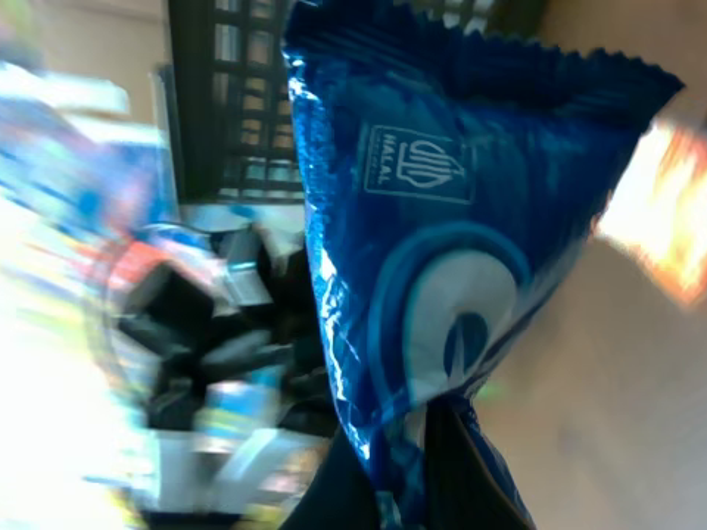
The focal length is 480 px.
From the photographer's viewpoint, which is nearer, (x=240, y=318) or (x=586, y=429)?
(x=586, y=429)

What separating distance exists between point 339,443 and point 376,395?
0.51 inches

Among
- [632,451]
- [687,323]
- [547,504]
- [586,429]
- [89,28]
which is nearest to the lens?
[687,323]

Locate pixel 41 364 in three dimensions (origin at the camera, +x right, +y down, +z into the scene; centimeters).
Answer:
(-67.3, 21.6, 108.3)

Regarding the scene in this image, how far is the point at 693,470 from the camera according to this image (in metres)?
0.186

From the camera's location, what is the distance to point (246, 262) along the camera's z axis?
1.079 feet

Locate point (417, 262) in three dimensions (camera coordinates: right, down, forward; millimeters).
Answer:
(10, 0, 70)

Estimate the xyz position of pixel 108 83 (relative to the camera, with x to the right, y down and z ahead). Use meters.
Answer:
(-0.360, -0.269, 0.727)

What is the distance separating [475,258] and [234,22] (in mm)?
322

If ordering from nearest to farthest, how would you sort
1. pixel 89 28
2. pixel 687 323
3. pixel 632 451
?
pixel 687 323 < pixel 632 451 < pixel 89 28

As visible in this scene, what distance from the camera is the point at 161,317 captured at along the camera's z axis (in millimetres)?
378

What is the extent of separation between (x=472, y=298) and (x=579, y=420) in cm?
23.3

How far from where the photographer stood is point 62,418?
1.163 m

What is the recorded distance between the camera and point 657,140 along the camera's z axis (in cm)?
19.1

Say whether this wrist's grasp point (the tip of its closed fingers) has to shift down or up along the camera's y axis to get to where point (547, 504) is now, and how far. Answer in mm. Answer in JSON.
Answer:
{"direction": "down", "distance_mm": 111}

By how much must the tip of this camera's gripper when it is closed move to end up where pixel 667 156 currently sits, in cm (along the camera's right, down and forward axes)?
(12.1, -7.8, 8.9)

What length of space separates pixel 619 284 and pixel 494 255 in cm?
20.6

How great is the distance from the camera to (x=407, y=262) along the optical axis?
2.77 inches

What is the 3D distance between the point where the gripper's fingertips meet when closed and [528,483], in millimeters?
261

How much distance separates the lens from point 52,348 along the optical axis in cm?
106.1

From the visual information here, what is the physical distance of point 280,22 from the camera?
33.2 cm

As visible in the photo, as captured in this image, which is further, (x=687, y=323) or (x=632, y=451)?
(x=632, y=451)

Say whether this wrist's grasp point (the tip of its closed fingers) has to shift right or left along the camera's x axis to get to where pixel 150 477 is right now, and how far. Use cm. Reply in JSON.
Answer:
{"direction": "left", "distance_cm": 20.2}

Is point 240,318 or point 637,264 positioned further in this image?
point 240,318

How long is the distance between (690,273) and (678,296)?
44mm

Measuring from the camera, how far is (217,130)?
0.385 m
